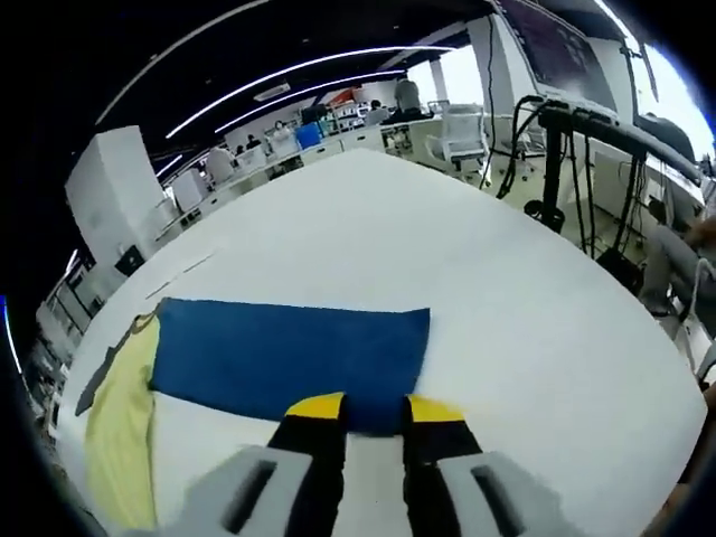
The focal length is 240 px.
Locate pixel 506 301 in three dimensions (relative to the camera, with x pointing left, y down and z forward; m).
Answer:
(-0.099, 0.012, 0.152)

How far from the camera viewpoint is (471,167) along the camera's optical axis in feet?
7.074

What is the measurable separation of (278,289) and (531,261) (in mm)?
253

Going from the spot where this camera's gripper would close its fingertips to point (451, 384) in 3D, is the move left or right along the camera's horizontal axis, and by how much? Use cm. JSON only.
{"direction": "right", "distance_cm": 3.5}

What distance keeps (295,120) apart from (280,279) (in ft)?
21.500

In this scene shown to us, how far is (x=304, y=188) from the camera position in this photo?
0.571 m

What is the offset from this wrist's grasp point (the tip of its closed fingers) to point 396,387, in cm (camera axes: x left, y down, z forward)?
(-0.4, 0.5, 0.1)

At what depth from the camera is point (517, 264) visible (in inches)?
6.88

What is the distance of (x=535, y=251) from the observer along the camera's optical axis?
0.592ft

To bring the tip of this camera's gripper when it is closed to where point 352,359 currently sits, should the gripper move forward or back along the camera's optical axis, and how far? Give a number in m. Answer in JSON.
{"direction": "forward", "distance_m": 0.024}

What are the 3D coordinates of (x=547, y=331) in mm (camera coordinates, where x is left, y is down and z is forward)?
(-117, 31, 122)

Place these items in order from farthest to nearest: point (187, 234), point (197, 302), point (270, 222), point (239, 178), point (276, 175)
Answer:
point (276, 175), point (239, 178), point (187, 234), point (270, 222), point (197, 302)

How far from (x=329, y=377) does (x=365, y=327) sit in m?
0.046

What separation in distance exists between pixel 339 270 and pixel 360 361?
111mm

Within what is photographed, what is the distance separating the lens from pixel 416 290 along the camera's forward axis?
186 mm

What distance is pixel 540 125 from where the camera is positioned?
0.305m

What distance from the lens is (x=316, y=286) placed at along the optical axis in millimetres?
225

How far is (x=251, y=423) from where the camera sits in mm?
128

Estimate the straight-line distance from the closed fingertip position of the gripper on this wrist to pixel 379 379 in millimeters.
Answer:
10

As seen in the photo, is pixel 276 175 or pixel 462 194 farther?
pixel 276 175

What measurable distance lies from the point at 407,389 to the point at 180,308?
35.4 centimetres

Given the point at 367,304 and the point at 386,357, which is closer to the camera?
the point at 386,357

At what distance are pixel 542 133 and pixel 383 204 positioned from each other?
3.544 m

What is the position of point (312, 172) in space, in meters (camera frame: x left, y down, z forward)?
(0.199, -0.383, 0.724)

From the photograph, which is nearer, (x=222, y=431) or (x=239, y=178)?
(x=222, y=431)

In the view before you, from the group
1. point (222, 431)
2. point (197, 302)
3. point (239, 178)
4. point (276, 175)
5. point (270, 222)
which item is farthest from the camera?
point (276, 175)

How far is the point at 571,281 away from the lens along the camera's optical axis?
0.142 metres
